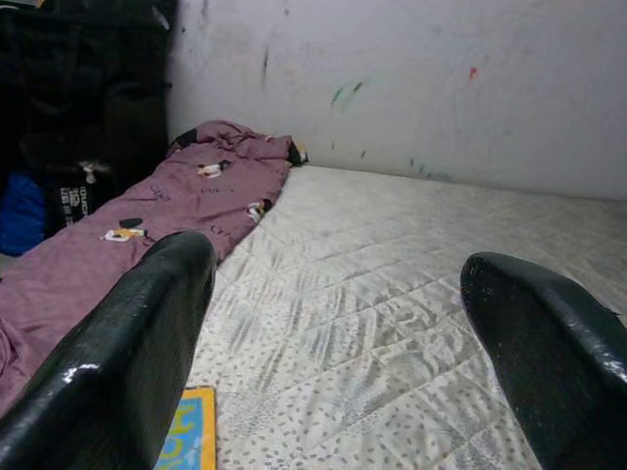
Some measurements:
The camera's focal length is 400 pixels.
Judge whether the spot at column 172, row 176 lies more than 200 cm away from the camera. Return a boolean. false
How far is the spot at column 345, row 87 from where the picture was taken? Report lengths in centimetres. 148.9 cm
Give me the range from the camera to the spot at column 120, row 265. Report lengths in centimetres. 83.0 cm
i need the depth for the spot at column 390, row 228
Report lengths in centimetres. 112.1 cm
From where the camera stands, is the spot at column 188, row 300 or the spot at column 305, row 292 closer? the spot at column 188, row 300
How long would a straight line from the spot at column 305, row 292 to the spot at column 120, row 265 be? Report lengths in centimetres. 39.1 cm
